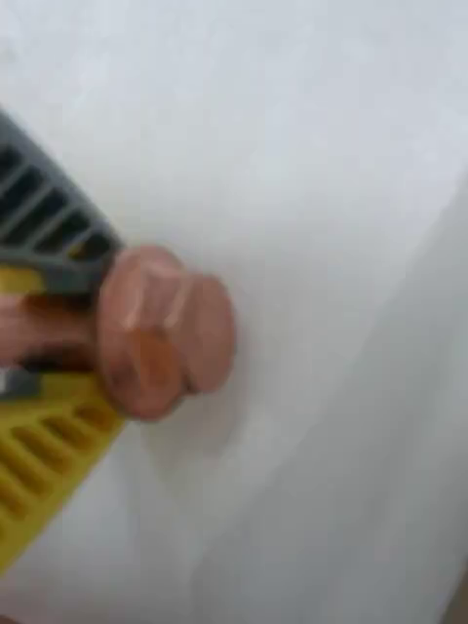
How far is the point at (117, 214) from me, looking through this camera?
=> 15.2 cm.
